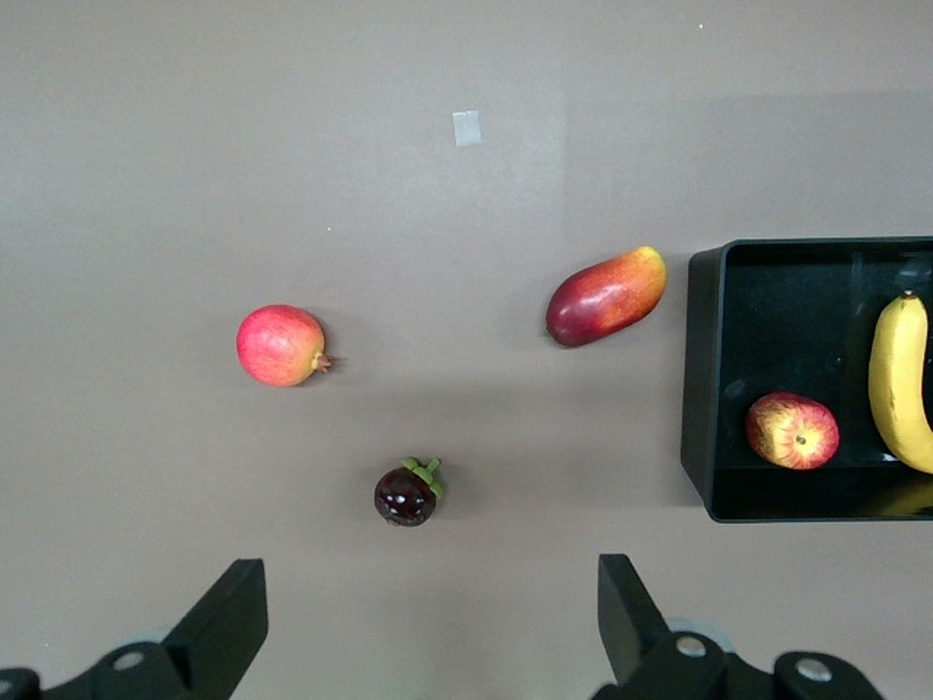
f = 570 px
1. In a horizontally mirrored copy of this shot, the small dark fruit at pixel x=406, y=496 sits on which side of the banana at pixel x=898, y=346, left or right?
Right.
2. To help a person at the camera spot the red-and-yellow oval fruit at pixel x=610, y=295, should I tell them it's left or right of the apple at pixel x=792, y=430?
Left.
3. Sorting the small dark fruit at pixel x=406, y=496 and the red-and-yellow oval fruit at pixel x=610, y=295 by pixel x in descending order, which comes first, the small dark fruit at pixel x=406, y=496 or the red-and-yellow oval fruit at pixel x=610, y=295?
The red-and-yellow oval fruit.
4. Would the banana get closer to the centre if the camera's view shifted right?
Yes.
5. After applying np.flipud to the image, which would appear higher, the red-and-yellow oval fruit at pixel x=610, y=295 or the small dark fruit at pixel x=406, y=496?
The small dark fruit.
